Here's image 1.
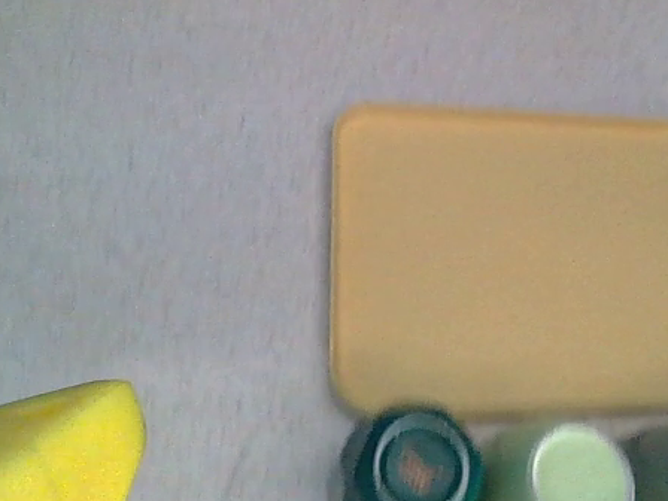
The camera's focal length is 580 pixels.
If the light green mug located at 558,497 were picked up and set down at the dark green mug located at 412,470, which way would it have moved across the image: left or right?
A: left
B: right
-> A
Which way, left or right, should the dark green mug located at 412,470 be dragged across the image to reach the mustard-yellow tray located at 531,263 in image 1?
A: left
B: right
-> B
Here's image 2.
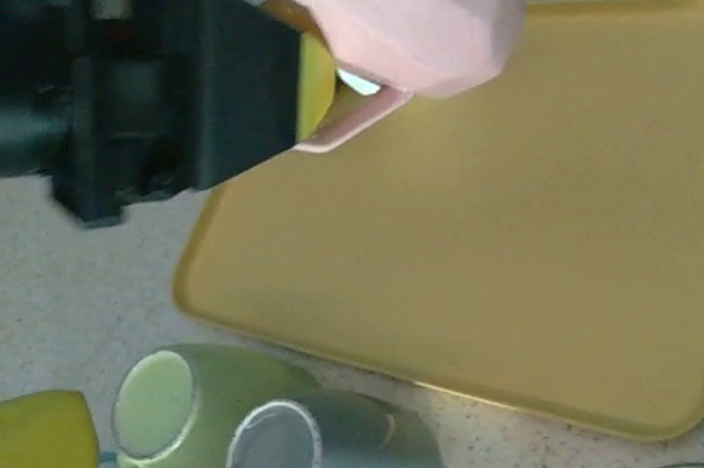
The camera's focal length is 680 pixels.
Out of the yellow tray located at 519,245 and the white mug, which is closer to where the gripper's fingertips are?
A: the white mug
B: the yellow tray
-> A
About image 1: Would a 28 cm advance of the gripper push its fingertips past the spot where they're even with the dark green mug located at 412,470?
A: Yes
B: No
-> A
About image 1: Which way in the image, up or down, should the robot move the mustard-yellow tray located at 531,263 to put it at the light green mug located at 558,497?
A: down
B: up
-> A
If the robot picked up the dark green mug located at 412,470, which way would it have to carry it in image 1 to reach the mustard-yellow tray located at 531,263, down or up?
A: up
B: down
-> A
